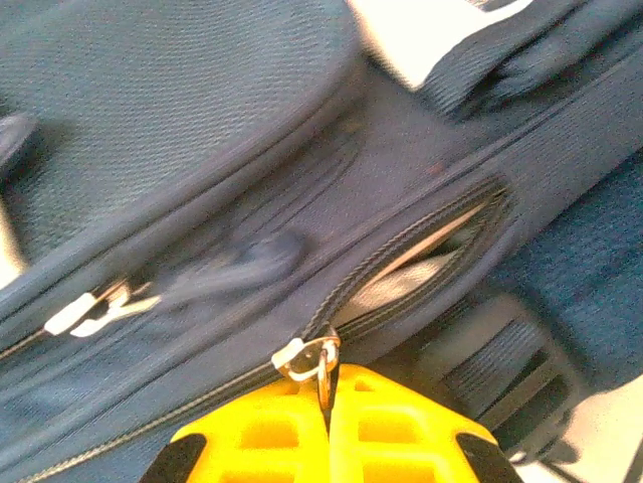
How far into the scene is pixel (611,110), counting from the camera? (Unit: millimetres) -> It's roughly 98 mm from the lens.
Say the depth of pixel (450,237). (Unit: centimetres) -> About 9.3 cm from the camera.
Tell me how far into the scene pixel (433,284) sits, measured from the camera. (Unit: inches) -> Approximately 3.6 in.
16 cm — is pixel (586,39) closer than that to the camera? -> Yes
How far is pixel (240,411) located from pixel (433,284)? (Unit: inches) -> They're about 2.0 in apart.
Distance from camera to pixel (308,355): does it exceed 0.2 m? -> No
